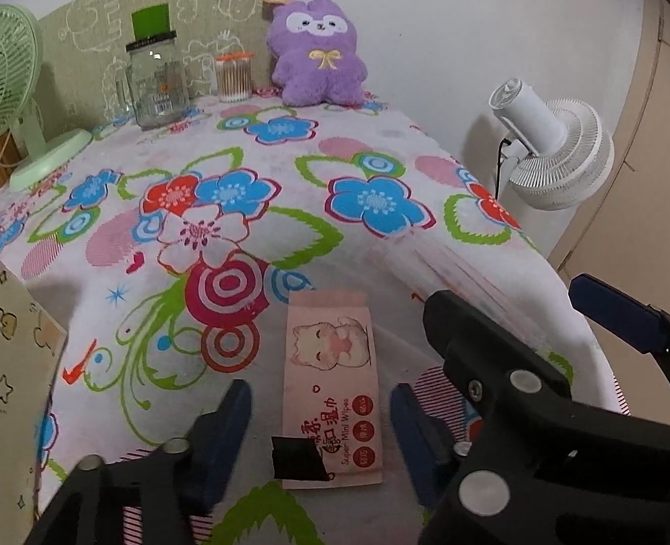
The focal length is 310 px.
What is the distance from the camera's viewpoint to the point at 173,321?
147mm

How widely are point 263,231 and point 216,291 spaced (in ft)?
0.179

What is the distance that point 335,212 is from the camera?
21.8 cm

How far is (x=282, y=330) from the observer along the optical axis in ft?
0.489

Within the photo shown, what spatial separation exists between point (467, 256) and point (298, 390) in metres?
0.144

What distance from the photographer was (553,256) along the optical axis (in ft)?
3.439

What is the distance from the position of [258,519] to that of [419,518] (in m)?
0.065

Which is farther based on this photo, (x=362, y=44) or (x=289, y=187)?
(x=362, y=44)

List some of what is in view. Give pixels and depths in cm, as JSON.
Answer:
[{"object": "purple plush toy", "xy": [318, 54], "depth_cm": 35.6}, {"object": "flowered tablecloth", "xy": [366, 122], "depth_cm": 36.0}]

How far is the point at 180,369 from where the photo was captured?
13.0 cm

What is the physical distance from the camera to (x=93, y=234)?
19.6cm

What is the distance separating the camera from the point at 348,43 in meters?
0.371

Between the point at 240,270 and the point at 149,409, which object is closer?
the point at 149,409

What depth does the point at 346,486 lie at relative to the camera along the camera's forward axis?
100 mm

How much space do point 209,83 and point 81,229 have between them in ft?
1.281

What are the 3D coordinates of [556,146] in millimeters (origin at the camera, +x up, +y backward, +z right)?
(267, -469, 446)

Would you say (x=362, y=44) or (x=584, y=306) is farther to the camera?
(x=362, y=44)

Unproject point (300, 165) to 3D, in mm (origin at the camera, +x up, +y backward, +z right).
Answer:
(95, -264, -30)
